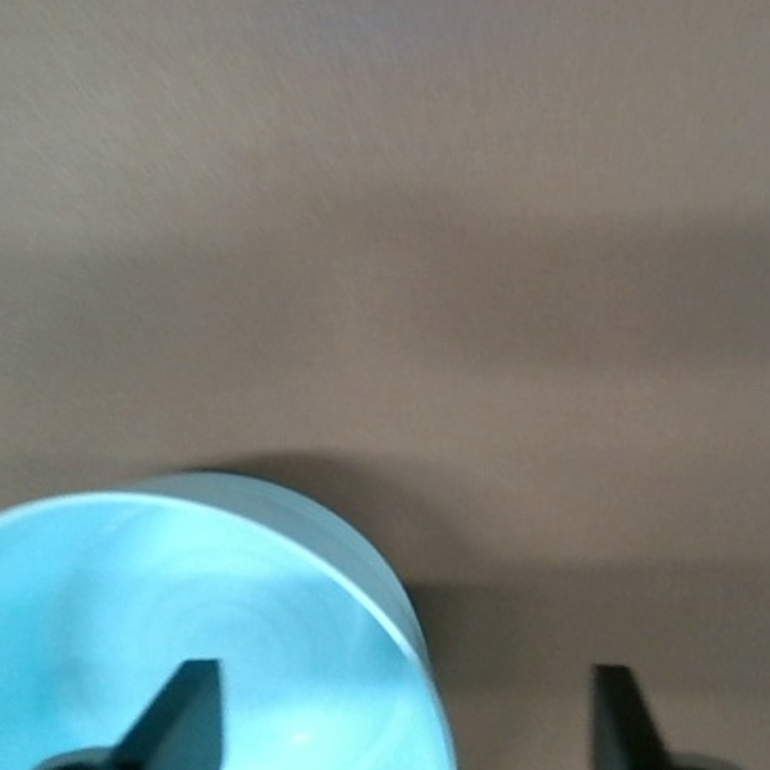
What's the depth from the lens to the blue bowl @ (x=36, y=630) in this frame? About 19.0 centimetres.
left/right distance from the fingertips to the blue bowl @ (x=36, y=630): Left by 9.0 centimetres.
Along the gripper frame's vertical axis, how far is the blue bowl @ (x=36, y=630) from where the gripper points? Up by 0.3 centimetres.
